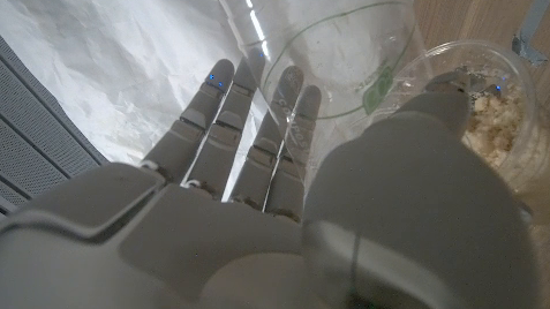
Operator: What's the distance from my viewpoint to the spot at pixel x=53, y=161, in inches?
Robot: About 51.5 in from the camera.
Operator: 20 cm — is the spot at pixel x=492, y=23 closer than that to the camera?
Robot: No.
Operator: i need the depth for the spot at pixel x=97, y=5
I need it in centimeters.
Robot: 48.7 cm, roughly.
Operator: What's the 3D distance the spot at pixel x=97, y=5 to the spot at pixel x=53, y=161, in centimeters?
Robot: Just about 121.6 cm.
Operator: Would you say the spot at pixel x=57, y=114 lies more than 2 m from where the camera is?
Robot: No.
